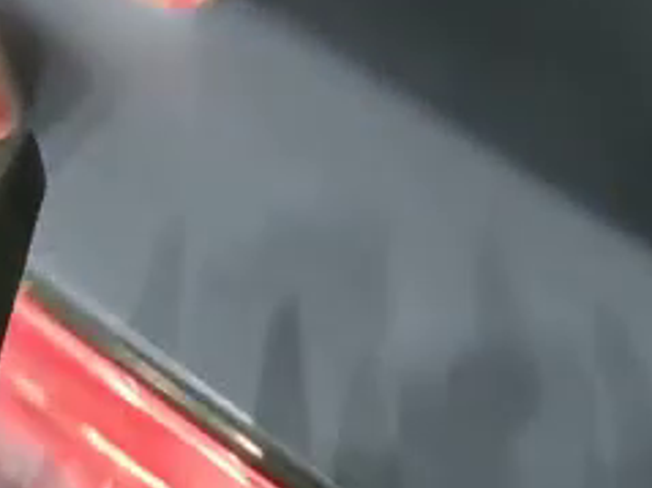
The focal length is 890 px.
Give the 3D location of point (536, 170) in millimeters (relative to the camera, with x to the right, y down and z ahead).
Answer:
(79, -28, 337)

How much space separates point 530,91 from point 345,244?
102 millimetres

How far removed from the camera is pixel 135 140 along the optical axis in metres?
0.322

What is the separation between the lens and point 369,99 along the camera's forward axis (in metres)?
0.340

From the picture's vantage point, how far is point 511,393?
299mm

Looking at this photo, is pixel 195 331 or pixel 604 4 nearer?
pixel 195 331

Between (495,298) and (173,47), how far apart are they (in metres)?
0.152

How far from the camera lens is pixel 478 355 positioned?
30.3 centimetres

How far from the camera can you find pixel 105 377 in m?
0.292

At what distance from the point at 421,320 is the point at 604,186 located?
3.60 inches

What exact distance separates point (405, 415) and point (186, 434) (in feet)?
0.228

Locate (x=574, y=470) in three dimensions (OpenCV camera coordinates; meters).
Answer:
(0.079, 0.072, 0.291)

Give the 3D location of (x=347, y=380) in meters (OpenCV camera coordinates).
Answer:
(0.007, 0.044, 0.295)

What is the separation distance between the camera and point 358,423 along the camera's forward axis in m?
0.289

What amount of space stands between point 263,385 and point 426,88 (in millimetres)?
133

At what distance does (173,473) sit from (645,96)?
9.03 inches

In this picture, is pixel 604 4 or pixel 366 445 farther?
pixel 604 4

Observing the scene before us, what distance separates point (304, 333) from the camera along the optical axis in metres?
0.299

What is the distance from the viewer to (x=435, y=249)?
0.318m

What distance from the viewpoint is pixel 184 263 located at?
305mm
